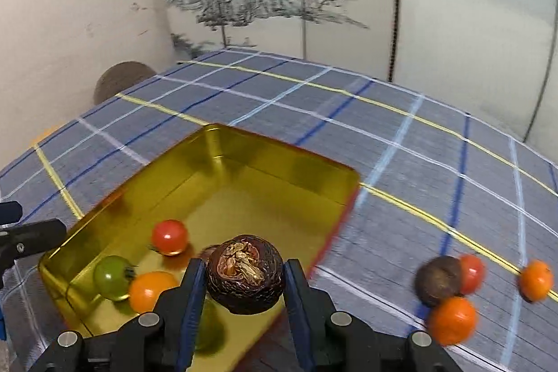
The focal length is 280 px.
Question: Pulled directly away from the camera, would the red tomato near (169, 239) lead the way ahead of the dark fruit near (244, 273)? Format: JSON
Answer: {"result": "yes"}

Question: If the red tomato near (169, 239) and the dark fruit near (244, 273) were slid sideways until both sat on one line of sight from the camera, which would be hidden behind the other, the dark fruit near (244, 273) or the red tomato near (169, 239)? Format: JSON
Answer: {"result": "the red tomato"}

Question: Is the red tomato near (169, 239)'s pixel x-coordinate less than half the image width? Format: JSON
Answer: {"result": "yes"}

